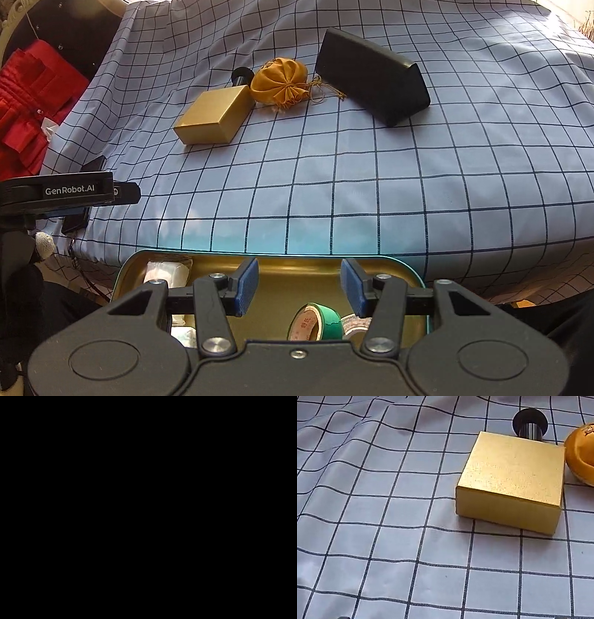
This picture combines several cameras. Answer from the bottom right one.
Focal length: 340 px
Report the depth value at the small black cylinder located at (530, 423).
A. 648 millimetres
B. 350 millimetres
B.

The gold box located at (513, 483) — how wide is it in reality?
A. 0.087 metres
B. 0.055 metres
A.

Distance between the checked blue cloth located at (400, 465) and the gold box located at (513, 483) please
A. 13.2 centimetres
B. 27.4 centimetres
A.

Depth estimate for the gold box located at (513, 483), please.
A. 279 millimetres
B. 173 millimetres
A.

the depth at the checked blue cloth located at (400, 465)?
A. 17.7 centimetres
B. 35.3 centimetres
B.

